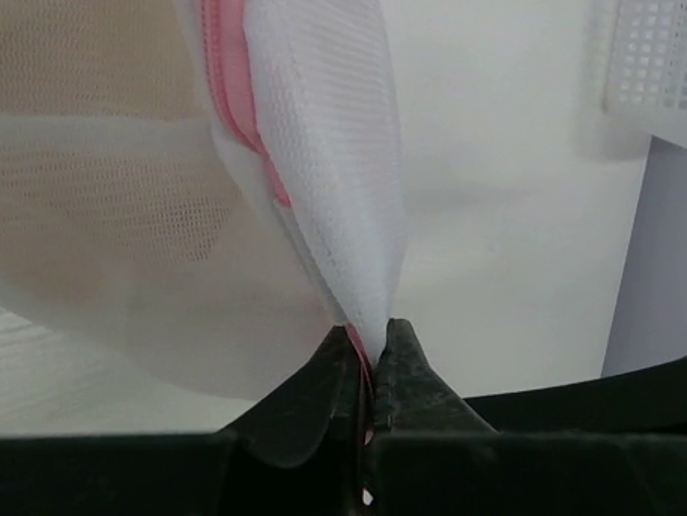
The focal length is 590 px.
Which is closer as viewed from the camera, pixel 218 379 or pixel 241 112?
pixel 241 112

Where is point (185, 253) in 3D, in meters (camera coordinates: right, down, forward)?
(-0.065, -0.002, 0.250)

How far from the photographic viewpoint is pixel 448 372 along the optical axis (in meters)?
0.43

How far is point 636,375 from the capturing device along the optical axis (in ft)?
0.52

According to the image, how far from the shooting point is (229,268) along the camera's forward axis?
268 millimetres

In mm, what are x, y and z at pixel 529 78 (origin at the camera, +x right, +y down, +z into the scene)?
(133, -128, 410)

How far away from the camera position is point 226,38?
0.413 feet

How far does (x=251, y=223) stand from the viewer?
0.887 ft

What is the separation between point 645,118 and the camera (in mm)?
474

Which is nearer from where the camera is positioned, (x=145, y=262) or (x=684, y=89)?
(x=145, y=262)

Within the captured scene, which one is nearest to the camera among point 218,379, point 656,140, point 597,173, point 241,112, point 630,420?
point 241,112

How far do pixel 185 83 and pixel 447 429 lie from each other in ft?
0.63

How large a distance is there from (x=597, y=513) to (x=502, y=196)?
41.1 centimetres

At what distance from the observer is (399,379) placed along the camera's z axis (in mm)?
99

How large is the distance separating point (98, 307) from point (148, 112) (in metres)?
0.07

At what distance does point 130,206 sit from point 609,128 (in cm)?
46.3

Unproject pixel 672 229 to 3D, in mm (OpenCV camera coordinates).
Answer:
(393, -34, 667)

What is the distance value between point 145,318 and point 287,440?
0.18 m

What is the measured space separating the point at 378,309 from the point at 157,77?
0.14 m

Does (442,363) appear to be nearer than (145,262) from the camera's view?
No

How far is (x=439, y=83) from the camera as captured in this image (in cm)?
33.9

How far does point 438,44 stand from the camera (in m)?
0.33

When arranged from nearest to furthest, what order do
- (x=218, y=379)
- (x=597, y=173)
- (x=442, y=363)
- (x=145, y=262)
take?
(x=145, y=262)
(x=218, y=379)
(x=442, y=363)
(x=597, y=173)
